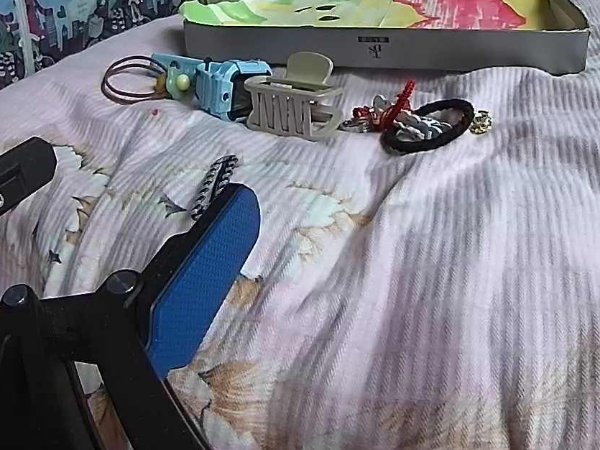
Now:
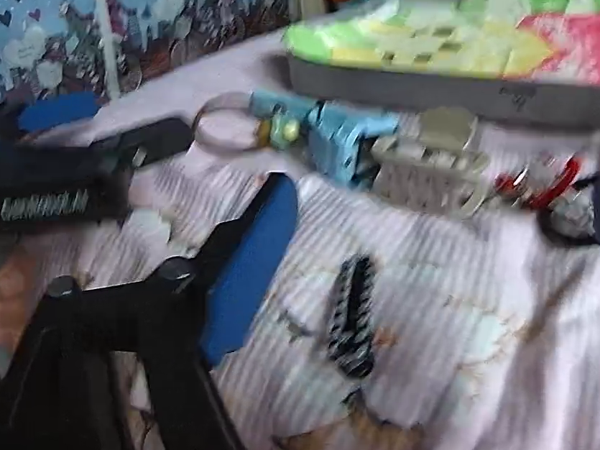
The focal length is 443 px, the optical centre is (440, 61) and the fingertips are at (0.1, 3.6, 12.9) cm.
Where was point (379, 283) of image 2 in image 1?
[238, 173]
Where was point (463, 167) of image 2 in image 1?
[320, 95]
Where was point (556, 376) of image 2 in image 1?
[380, 243]
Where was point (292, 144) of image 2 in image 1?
[184, 93]
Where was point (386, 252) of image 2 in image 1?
[249, 156]
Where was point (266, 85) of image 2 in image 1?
[165, 52]
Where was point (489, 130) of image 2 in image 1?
[353, 77]
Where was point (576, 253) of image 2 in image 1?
[409, 155]
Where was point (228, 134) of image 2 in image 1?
[130, 87]
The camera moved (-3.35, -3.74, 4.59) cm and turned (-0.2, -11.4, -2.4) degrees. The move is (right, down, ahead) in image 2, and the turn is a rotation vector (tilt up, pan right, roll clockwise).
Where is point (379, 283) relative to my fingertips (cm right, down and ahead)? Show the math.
Same point in image 1: (238, 173)
Lens distortion: too large to triangulate
Depth by eye: about 15.5 cm
Right of the camera: about -2.4 cm
Down from the camera: about 8.6 cm
From the fingertips = (right, down, depth) - fingertips = (-2.4, 8.6, 15.5) - (0.1, 3.6, 12.9) = (-2.5, 5.0, 2.6) cm
Would the fingertips close on that exact spot? no
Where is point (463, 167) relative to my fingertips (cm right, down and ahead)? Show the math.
Same point in image 1: (320, 95)
Lens distortion: small
Without the rotation = (320, 95) rotated by (0.2, 11.4, 2.4) degrees = (410, 89)
Disparity in y = 89 - 167 = -78 px
Pixels from centre = 89 - 61 = 28 px
Depth = (focal length * move down - pixels from centre * move ahead) / disparity = (443 * (-3.74) - 28 * 4.59) / (-78) = (-1656.82 - 128.52) / (-78) = -1785.34 / (-78) = 22.9 cm
Right of the camera = (x - centre x) * depth / focal length = (463 - 440) * 22.9 / 443 = 1.2 cm
Down from the camera = (y - centre y) * depth / focal length = (167 - 61) * 22.9 / 443 = 5.5 cm
From the fingertips = (right, down, depth) - fingertips = (1.2, 5.5, 22.9) - (0.1, 3.6, 12.9) = (1.1, 1.9, 10.0) cm
Would the fingertips close on that exact spot? no
